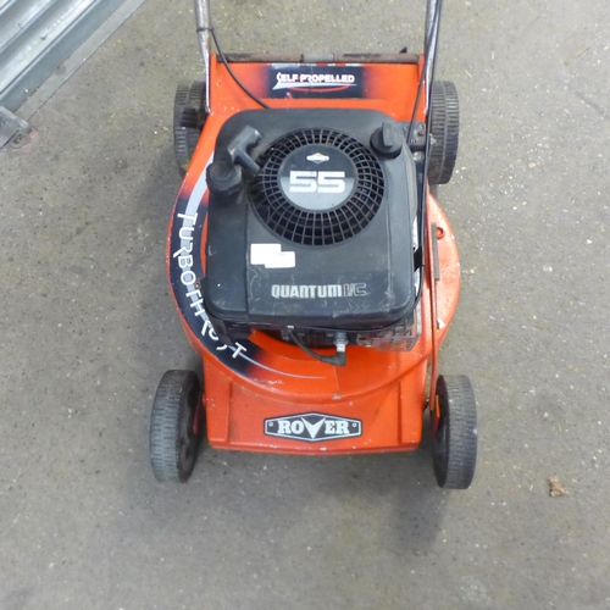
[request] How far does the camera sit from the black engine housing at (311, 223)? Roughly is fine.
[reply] I'd say 125 cm.
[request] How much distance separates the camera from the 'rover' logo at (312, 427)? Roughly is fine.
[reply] Maybe 153 cm.
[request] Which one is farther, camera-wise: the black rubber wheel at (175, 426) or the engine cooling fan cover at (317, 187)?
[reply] Probably the black rubber wheel.
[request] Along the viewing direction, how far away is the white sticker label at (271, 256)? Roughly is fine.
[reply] Estimated at 124 cm.
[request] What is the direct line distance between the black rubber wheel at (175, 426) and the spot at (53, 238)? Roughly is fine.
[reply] ~54 cm
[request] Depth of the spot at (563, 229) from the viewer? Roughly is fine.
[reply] Looks like 184 cm.
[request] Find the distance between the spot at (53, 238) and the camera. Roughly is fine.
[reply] Its depth is about 184 cm.
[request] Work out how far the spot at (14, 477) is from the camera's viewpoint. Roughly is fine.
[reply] Around 171 cm.
